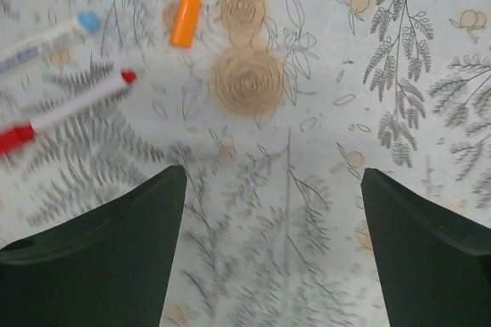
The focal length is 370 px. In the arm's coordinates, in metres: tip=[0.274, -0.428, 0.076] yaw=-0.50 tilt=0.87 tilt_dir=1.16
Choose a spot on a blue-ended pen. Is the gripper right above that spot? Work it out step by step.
Blue-ended pen: at (13, 59)
Where the gripper would land: (289, 158)
Offset right in the image ≈ -0.170 m
Offset up in the image ≈ 0.060 m
Image right, in the arm's axes = (cos(yaw), sin(yaw)) = (cos(-0.50), sin(-0.50)) = (0.878, -0.479)
Image up, in the arm's axes = (-sin(yaw), cos(yaw)) = (0.479, 0.878)
Move = offset right × image right + offset up × image up = -0.170 × (0.878, -0.479) + 0.060 × (0.479, 0.878) = (-0.121, 0.134) m
New position = tip + move = (0.274, -0.428) + (-0.121, 0.134) = (0.153, -0.294) m
Length of the move = √((-0.121)² + 0.134²) = 0.181 m
Lined up (within 0.02 m)? 0.181 ≥ 0.02, so no
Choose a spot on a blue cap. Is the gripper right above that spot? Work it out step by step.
Blue cap: at (87, 18)
Where the gripper would land: (289, 158)
Offset right in the image ≈ -0.119 m
Offset up in the image ≈ 0.083 m
Image right, in the arm's axes = (cos(yaw), sin(yaw)) = (cos(-0.50), sin(-0.50)) = (0.878, -0.479)
Image up, in the arm's axes = (-sin(yaw), cos(yaw)) = (0.479, 0.878)
Move = offset right × image right + offset up × image up = -0.119 × (0.878, -0.479) + 0.083 × (0.479, 0.878) = (-0.065, 0.130) m
New position = tip + move = (0.274, -0.428) + (-0.065, 0.130) = (0.209, -0.298) m
Length of the move = √((-0.065)² + 0.130²) = 0.145 m
Lined up (within 0.02 m)? 0.145 ≥ 0.02, so no
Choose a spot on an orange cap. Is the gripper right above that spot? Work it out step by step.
Orange cap: at (190, 4)
Where the gripper would land: (289, 158)
Offset right in the image ≈ -0.056 m
Offset up in the image ≈ 0.089 m
Image right, in the arm's axes = (cos(yaw), sin(yaw)) = (cos(-0.50), sin(-0.50)) = (0.878, -0.479)
Image up, in the arm's axes = (-sin(yaw), cos(yaw)) = (0.479, 0.878)
Move = offset right × image right + offset up × image up = -0.056 × (0.878, -0.479) + 0.089 × (0.479, 0.878) = (-0.007, 0.105) m
New position = tip + move = (0.274, -0.428) + (-0.007, 0.105) = (0.267, -0.323) m
Length of the move = √((-0.007)² + 0.105²) = 0.105 m
Lined up (within 0.02 m)? 0.105 ≥ 0.02, so no
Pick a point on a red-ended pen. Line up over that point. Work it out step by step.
Red-ended pen: at (20, 134)
Where the gripper would land: (289, 158)
Offset right in the image ≈ -0.166 m
Offset up in the image ≈ 0.013 m
Image right, in the arm's axes = (cos(yaw), sin(yaw)) = (cos(-0.50), sin(-0.50)) = (0.878, -0.479)
Image up, in the arm's axes = (-sin(yaw), cos(yaw)) = (0.479, 0.878)
Move = offset right × image right + offset up × image up = -0.166 × (0.878, -0.479) + 0.013 × (0.479, 0.878) = (-0.140, 0.091) m
New position = tip + move = (0.274, -0.428) + (-0.140, 0.091) = (0.134, -0.337) m
Length of the move = √((-0.140)² + 0.091²) = 0.167 m
Already lined up (within 0.02 m)? 0.167 ≥ 0.02, so no
